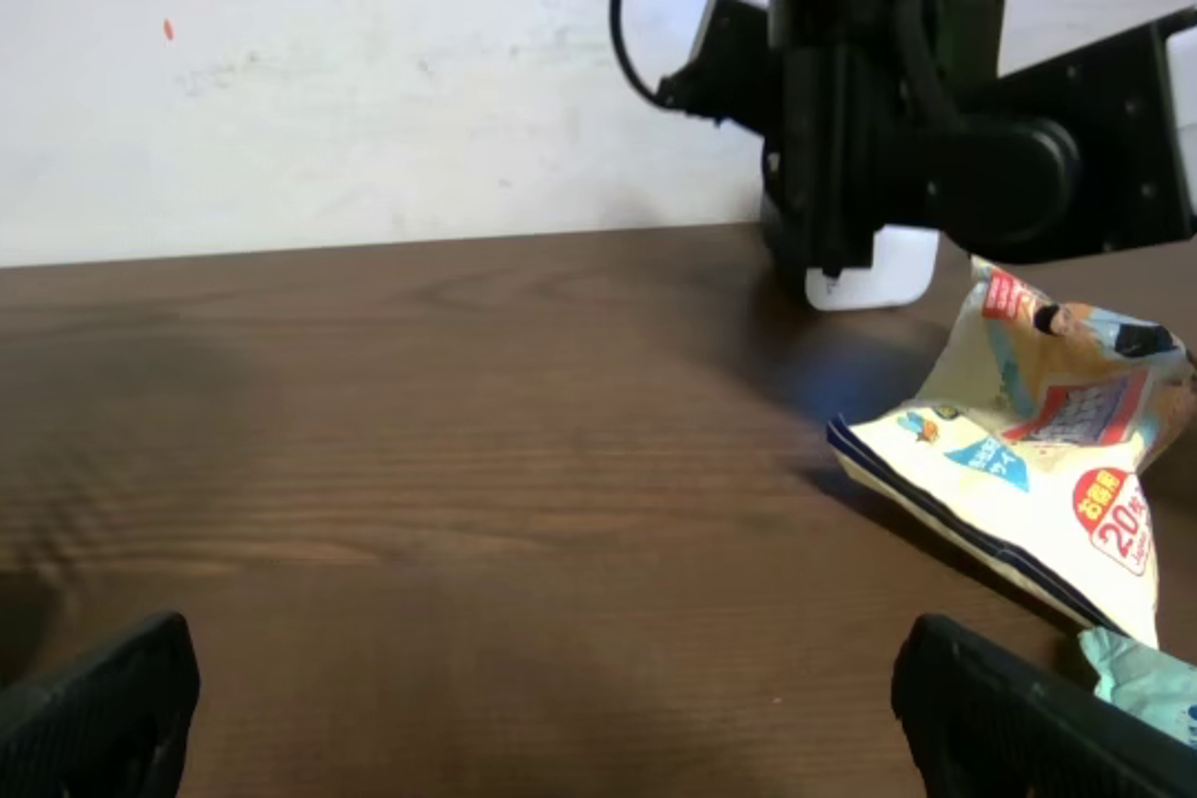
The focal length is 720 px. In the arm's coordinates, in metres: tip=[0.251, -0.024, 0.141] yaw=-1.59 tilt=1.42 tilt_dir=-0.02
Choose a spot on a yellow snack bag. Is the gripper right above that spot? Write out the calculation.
Yellow snack bag: pixel (1062, 389)
Spot straight below the gripper: below the picture
Error right in the picture ≈ 0.244 m
Error up in the picture ≈ 0.219 m
Picture right, in the arm's axes = (cos(yaw), sin(yaw)) = (cos(-1.59), sin(-1.59)) = (-0.019, -1.000)
Picture up, in the arm's axes = (-sin(yaw), cos(yaw)) = (1.000, -0.019)
Move = error right · picture right + error up · picture up = 0.244 · (-0.019, -1.000) + 0.219 · (1.000, -0.019) = (0.214, -0.248) m
New position = tip + move = (0.251, -0.024) + (0.214, -0.248) = (0.465, -0.272) m
Length of the move = √(0.214² + (-0.248)²) = 0.328 m
Lined up (within 0.02 m)? 0.328 ≥ 0.02, so no
